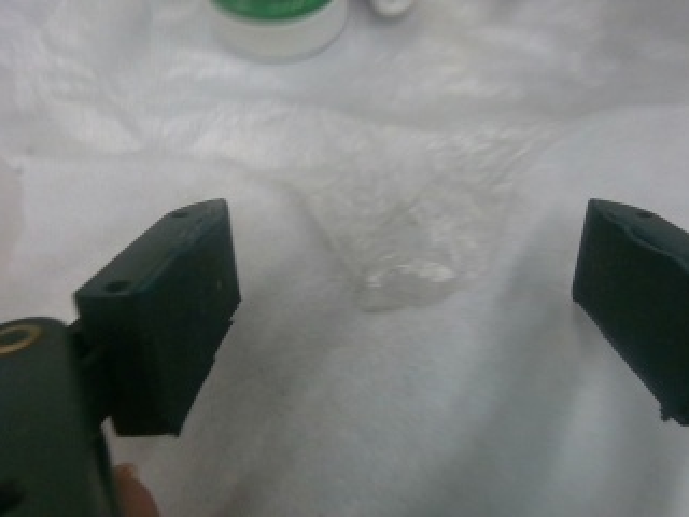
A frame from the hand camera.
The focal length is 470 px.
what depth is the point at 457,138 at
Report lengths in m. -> I'd say 0.120 meters.
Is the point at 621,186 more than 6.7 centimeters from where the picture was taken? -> Yes.
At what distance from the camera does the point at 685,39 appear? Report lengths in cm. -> It's about 13.2 centimeters away.
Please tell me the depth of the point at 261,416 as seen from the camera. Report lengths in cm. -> That's 9.5 centimeters.
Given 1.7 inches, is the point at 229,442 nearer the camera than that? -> No.
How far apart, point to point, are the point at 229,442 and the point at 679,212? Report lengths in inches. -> Best guess: 4.6 inches.
